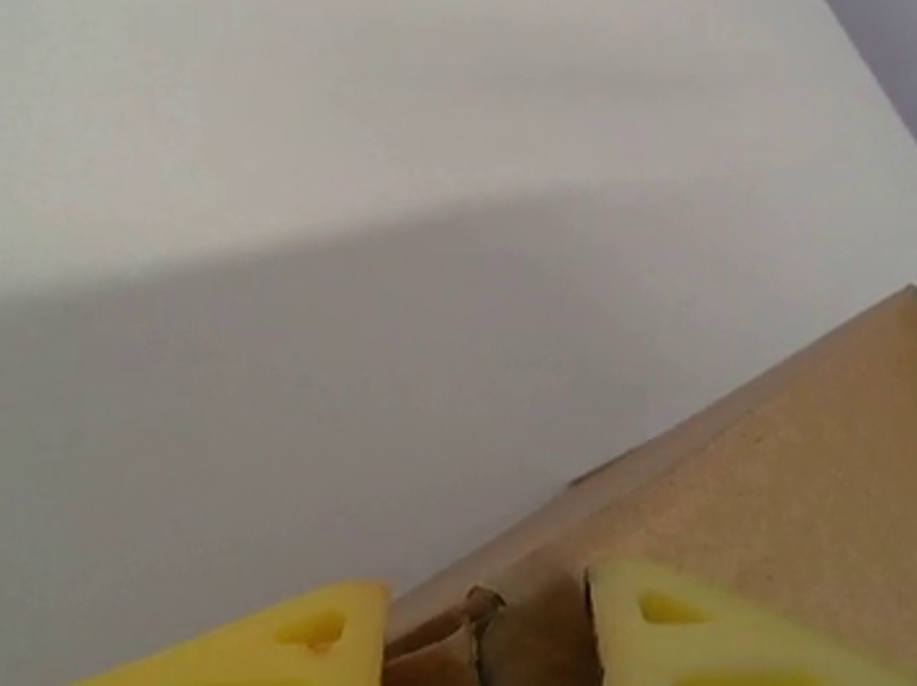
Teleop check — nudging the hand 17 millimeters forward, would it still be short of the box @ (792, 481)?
yes

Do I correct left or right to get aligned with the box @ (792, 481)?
My answer: right.

